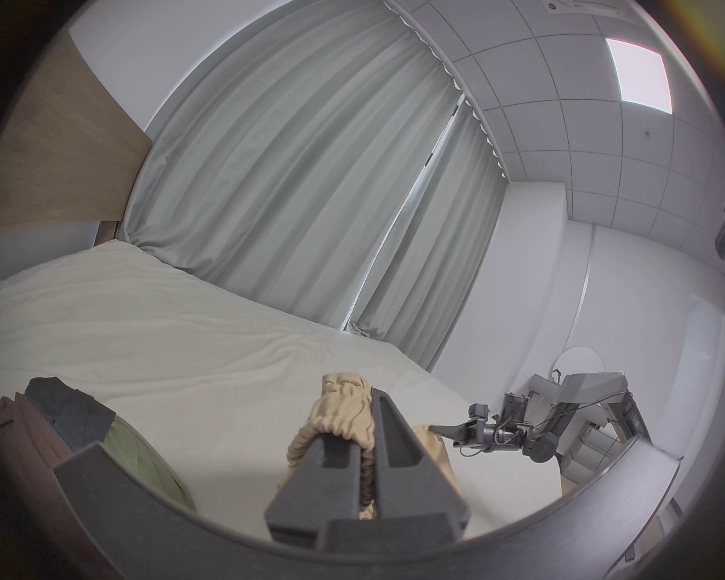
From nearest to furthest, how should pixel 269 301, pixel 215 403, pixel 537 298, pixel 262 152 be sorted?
pixel 215 403, pixel 262 152, pixel 269 301, pixel 537 298

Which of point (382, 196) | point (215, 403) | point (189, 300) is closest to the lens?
point (215, 403)

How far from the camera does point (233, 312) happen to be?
0.699 m

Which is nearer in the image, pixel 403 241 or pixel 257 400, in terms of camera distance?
pixel 257 400

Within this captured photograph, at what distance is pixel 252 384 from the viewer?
397 millimetres

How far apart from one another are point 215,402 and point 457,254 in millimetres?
1992

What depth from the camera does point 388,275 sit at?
4.729 feet

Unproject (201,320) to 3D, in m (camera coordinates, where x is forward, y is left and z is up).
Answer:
(0.507, 0.505, -0.094)

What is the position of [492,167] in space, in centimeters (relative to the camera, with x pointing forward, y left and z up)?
(181.8, -154.3, 145.4)

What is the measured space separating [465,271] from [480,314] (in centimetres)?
51.7

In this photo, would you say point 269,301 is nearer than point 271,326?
No

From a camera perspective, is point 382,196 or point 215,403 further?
point 382,196

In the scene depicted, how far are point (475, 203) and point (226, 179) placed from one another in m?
2.092

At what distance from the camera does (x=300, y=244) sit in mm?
1041

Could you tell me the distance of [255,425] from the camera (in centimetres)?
29.4

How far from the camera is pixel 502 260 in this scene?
1.952 m

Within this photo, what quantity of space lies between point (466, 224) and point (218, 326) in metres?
2.051

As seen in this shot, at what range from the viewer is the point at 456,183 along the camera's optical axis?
1.509m

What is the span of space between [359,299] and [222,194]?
1.042 meters

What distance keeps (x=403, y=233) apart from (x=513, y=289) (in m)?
1.471

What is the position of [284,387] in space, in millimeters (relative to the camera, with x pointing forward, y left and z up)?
(456, 201, -251)

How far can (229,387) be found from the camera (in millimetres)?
342

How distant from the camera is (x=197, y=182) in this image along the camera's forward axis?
0.671 m
